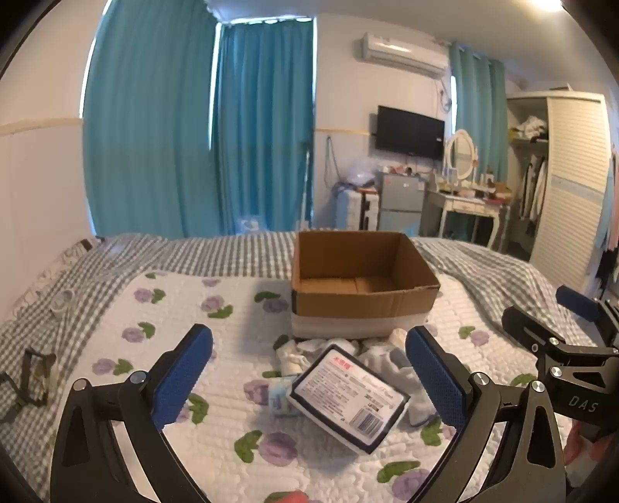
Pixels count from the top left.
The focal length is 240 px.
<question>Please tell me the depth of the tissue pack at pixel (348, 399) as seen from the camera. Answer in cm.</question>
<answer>21.8 cm</answer>
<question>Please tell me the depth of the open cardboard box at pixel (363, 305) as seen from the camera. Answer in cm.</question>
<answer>31.1 cm</answer>
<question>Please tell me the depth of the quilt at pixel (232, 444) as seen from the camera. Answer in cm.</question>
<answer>20.9 cm</answer>
